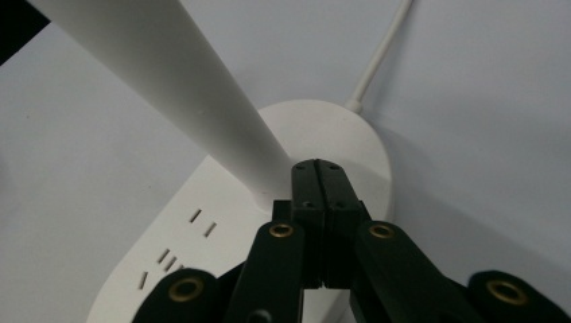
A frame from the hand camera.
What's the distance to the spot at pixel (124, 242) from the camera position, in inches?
approximately 7.6 inches
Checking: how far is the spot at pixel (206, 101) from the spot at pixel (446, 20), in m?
approximately 0.180 meters
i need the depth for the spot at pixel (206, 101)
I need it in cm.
approximately 7.5 centimeters
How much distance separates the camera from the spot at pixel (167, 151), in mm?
approximately 219 millimeters
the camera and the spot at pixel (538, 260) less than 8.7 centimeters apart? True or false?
false
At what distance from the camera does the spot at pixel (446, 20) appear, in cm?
approximately 18.4 centimeters
